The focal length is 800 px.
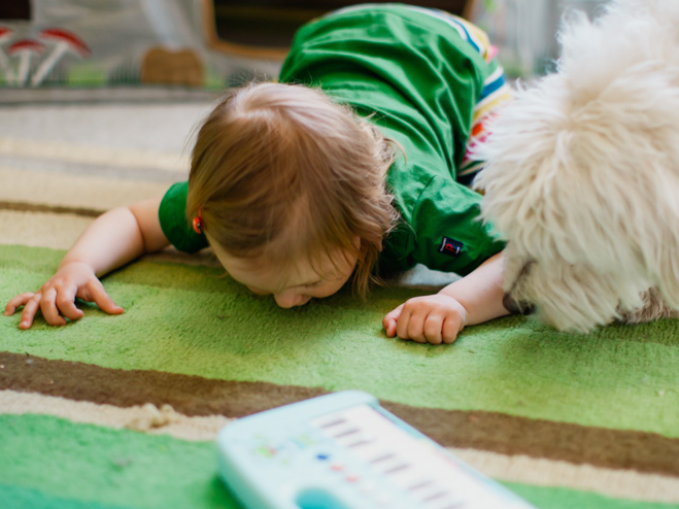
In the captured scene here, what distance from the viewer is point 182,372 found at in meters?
0.76

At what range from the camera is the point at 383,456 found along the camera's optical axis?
1.90 ft

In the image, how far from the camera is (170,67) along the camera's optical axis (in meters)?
1.75

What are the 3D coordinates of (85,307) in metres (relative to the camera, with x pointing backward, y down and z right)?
(-0.90, 0.06, -0.28)

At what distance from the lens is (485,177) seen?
2.43ft

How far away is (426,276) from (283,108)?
0.30 m

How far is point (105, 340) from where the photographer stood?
32.2 inches

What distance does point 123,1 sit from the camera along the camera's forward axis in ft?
5.52

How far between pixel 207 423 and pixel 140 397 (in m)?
0.08

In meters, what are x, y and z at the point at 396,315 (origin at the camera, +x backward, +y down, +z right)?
(-0.84, 0.06, 0.06)

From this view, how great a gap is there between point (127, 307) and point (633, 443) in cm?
55

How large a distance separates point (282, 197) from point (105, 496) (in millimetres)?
324

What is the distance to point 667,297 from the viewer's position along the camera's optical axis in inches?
27.4

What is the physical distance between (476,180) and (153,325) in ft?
1.23

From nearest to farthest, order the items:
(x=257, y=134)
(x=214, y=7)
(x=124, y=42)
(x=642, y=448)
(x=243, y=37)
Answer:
(x=642, y=448) → (x=257, y=134) → (x=124, y=42) → (x=243, y=37) → (x=214, y=7)

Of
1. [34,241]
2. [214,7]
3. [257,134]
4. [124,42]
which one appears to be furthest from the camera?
[214,7]

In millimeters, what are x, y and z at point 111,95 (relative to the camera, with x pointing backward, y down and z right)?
(-1740, -342, -490)

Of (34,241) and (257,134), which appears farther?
(34,241)

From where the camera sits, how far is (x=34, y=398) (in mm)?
713

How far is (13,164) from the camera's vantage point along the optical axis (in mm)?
1330

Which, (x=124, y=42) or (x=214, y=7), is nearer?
(x=124, y=42)

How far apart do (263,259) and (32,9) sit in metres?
1.12
